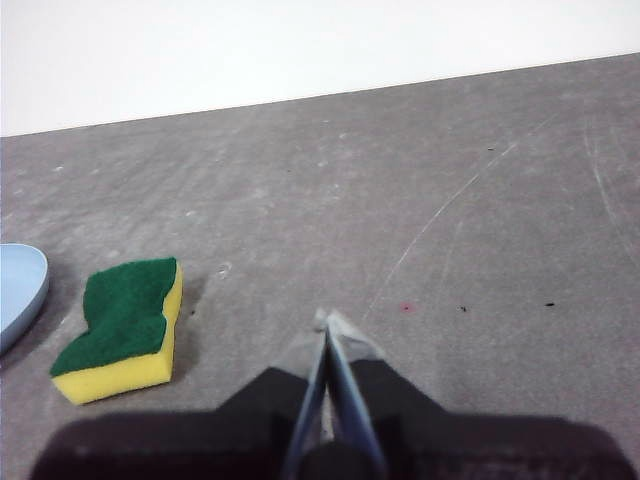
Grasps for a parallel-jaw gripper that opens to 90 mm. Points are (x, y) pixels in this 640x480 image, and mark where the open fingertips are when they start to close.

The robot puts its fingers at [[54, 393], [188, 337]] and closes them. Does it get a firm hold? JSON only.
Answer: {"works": true}

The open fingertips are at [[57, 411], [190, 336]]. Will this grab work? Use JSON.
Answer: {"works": true}

